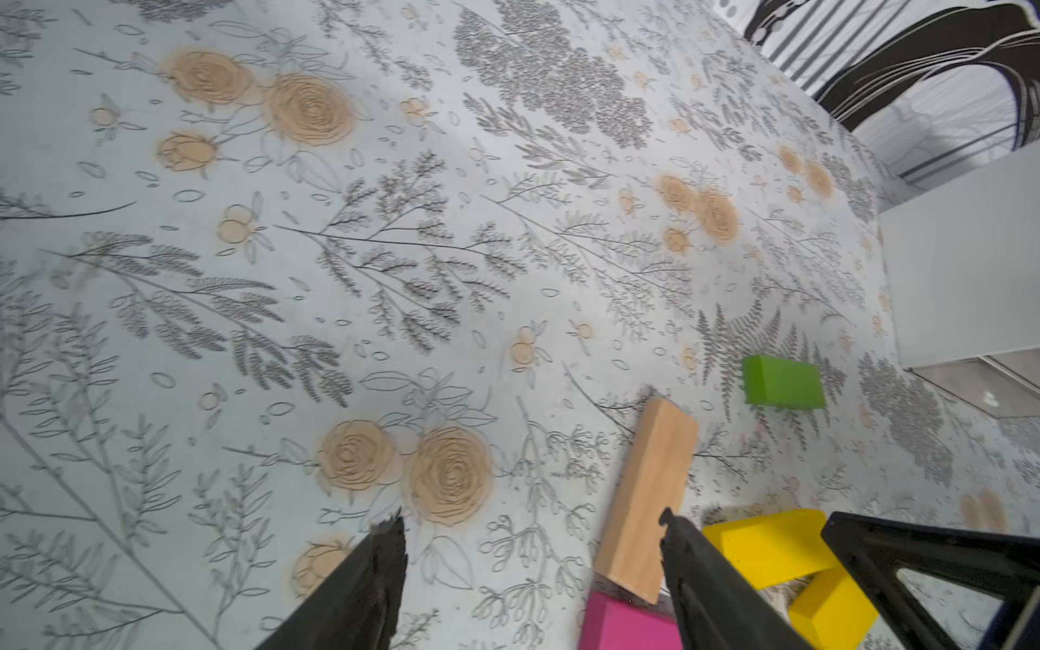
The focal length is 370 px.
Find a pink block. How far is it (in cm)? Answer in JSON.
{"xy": [619, 626], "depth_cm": 15.9}
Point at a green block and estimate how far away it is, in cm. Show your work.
Pixel: (781, 382)
Edge pixels: (781, 406), (786, 359)
Size in the image = sqrt((786 - 781)**2 + (406 - 359)**2) = 47 px
Physical size ~ 3.2 cm
Distance = focal length * physical size / size in the image = 370 * 3.2 / 47 = 25.2 cm
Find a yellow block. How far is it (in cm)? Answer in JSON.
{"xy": [774, 547], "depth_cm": 21.0}
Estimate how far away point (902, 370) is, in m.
0.338
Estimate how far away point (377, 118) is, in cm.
19.4
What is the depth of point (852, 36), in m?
0.396
